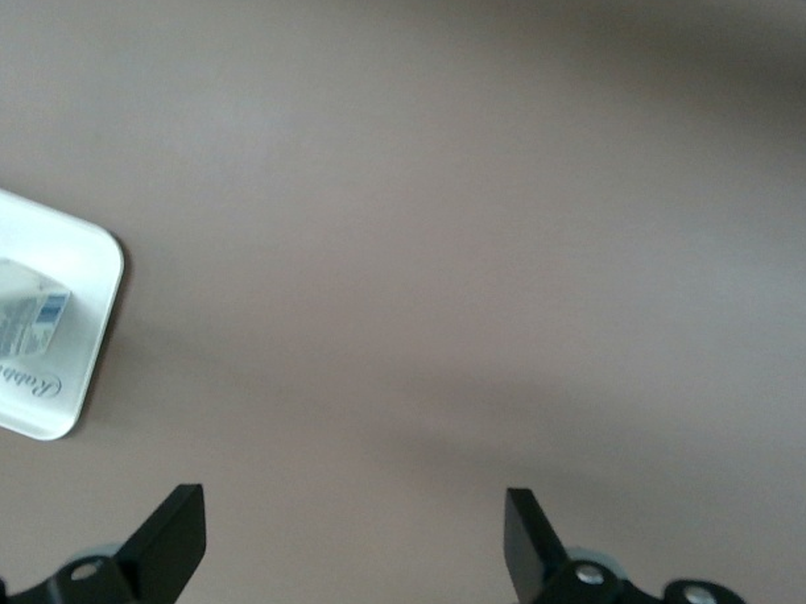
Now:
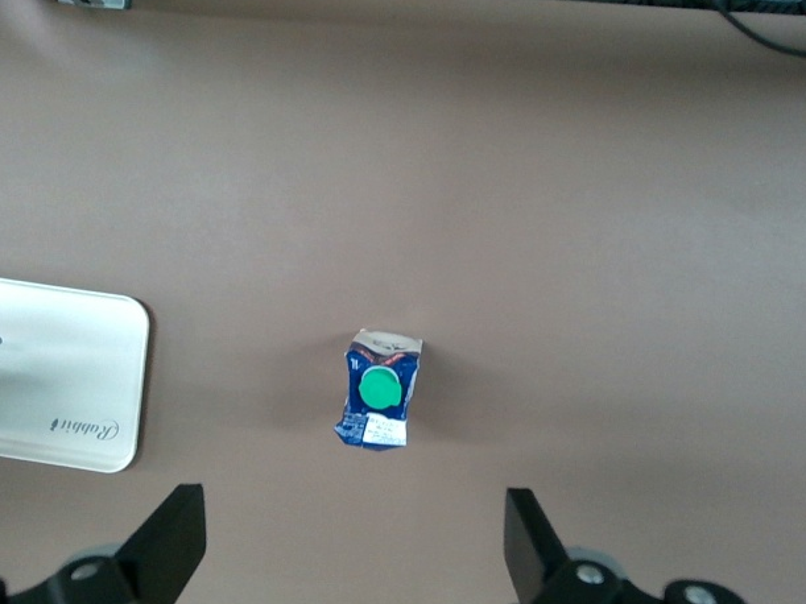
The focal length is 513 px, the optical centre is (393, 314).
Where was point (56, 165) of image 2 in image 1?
[38, 34]
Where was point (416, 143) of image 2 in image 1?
[509, 117]
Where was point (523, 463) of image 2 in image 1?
hidden
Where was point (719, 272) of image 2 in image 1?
out of view
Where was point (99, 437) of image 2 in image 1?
[35, 392]
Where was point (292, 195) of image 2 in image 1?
[337, 148]
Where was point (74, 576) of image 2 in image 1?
on the gripper
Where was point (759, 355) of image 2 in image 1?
out of view
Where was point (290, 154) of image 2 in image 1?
[347, 95]
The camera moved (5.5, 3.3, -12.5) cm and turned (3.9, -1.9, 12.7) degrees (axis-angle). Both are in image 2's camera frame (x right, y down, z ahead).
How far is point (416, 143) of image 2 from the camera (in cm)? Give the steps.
In image 1: (509, 117)
Lens distortion: small
Corrected for the turn = (509, 117) rotated by (-3.9, 1.9, -12.7) degrees = (482, 133)
Disparity in x = 482 − 416 = 66 px
Pixels from centre = 482 − 393 = 89 px
Depth = (focal length × move right − pixels from centre × move ahead) / disparity = (513 × 5.5 − 89 × (-12.5)) / 66 = (2821.5 − (-1112.5)) / 66 = 3934 / 66 = 59.6 cm
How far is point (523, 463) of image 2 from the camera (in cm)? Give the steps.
In image 1: hidden, so can't triangulate
Estimated depth ≈ 60.9 cm
